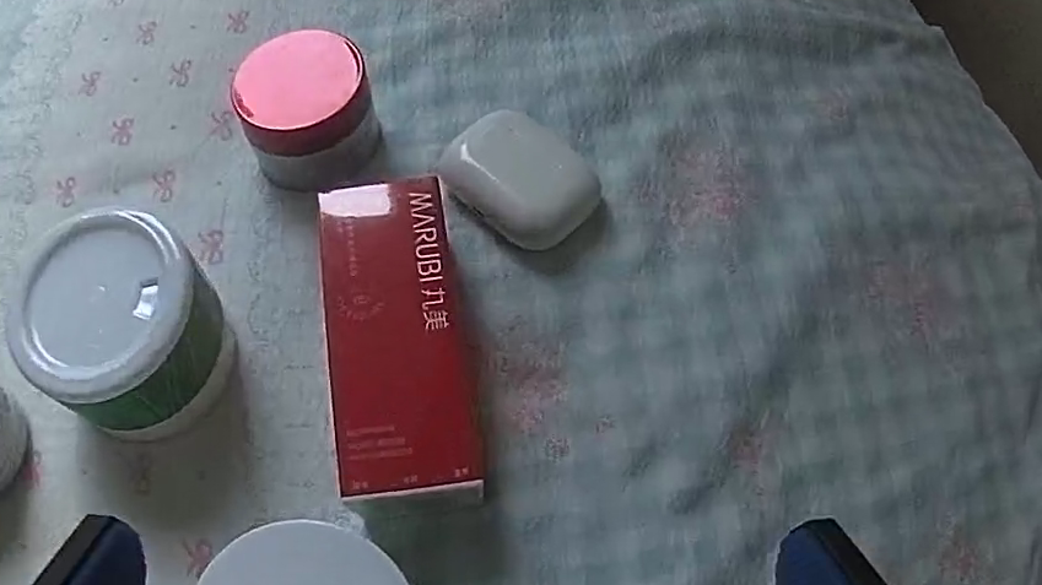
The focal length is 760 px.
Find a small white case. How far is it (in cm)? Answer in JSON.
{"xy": [503, 168], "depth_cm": 27.7}
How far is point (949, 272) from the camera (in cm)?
27.0
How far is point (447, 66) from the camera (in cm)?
31.8
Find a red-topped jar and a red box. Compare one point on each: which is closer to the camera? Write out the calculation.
Red-topped jar: at (300, 91), depth ~ 27.2 cm
Red box: at (401, 379), depth ~ 22.3 cm
Comparison: 22.3 < 27.2
Closer to the camera: red box
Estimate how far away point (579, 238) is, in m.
0.281
